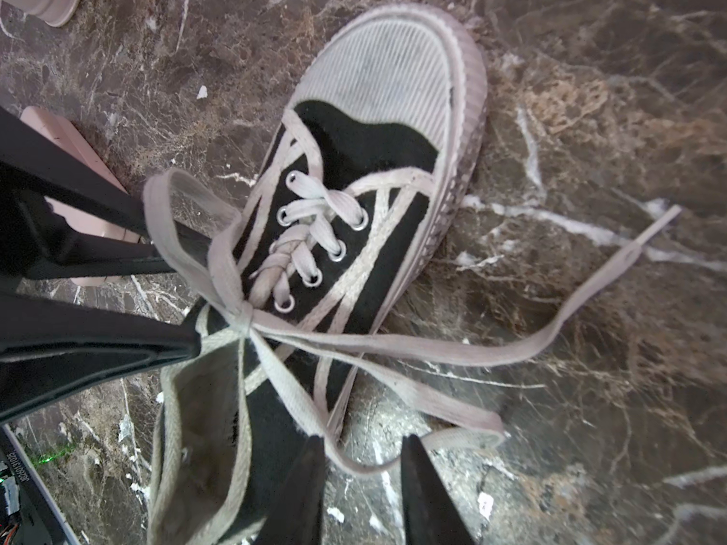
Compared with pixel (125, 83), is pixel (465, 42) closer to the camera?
yep
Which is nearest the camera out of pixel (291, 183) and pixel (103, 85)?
Pixel (291, 183) sits closer.
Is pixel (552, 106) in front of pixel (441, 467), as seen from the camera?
yep
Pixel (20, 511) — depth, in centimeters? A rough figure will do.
About 35 cm from the camera.
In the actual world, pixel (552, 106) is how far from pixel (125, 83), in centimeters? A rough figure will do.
I get 32 cm.
